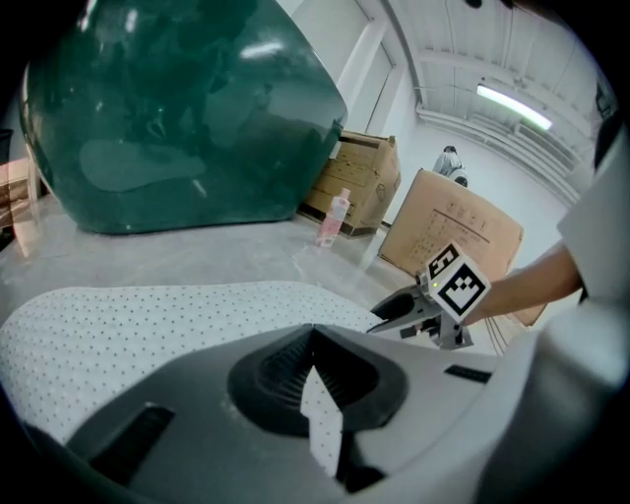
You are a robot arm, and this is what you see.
[INFO] farthest of pixel x=417, y=261 and pixel x=254, y=331: Pixel x=417, y=261.
[INFO] camera range to pixel x=261, y=138: 0.291 m.
[INFO] depth of pixel x=338, y=212: 0.467 m.
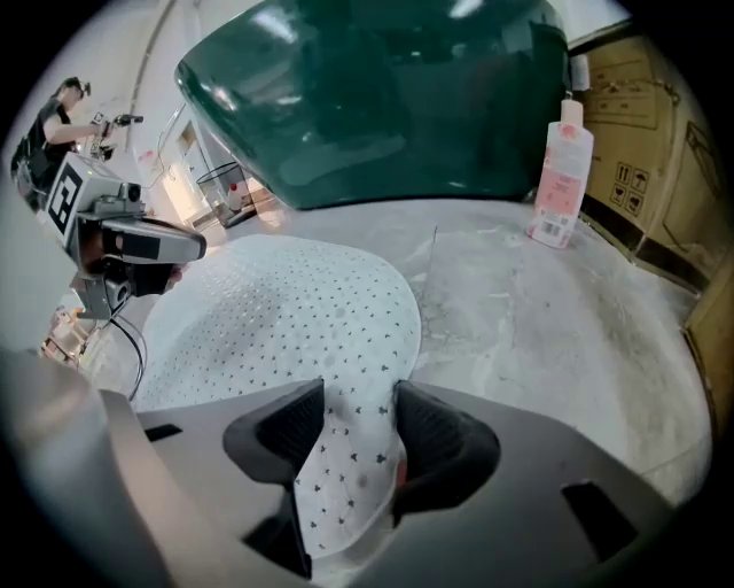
[INFO] farthest of the mat @ x=287, y=309 and pixel x=357, y=223: Pixel x=357, y=223.
[INFO] camera range to pixel x=221, y=339: 0.161 m.
[INFO] depth of pixel x=413, y=231: 0.265 m.
